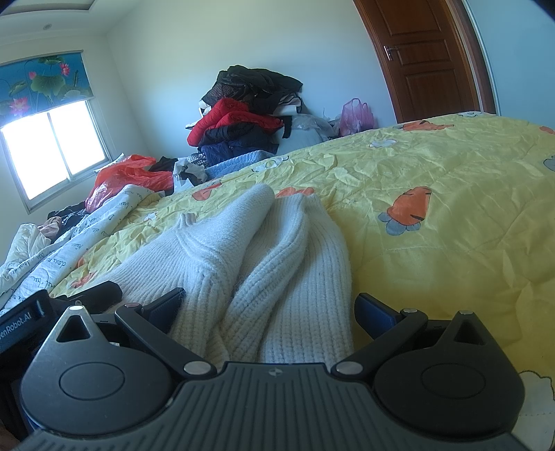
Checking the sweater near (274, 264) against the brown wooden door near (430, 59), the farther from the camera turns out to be the brown wooden door.
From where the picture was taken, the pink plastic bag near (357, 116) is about 1.77 metres away.
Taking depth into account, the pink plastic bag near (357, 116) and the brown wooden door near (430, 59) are 0.94 metres apart.
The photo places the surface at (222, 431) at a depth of 0.04 metres.
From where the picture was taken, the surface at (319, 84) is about 1.95 metres away.
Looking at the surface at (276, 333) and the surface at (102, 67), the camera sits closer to the surface at (276, 333).
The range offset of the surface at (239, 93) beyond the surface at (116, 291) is 1.53 metres.
